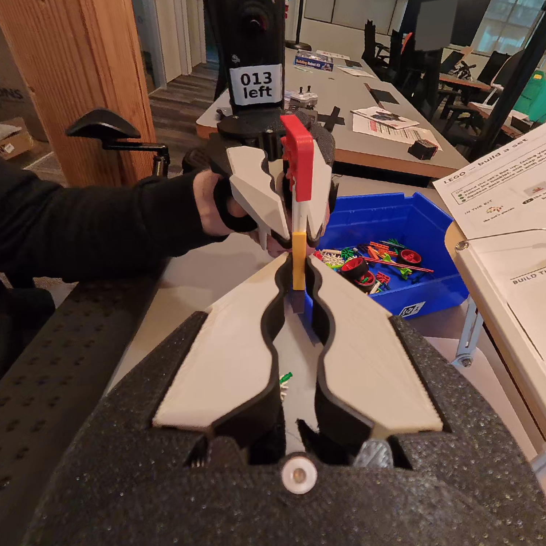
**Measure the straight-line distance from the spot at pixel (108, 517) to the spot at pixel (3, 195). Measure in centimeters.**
43.0 centimeters.

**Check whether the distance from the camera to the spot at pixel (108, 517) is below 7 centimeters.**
Yes.

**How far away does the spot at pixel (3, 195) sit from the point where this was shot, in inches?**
14.2 inches.

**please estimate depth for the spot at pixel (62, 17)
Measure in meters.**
0.582 meters.

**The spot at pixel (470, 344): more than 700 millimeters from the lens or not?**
No.

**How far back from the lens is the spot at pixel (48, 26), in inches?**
23.3 inches.

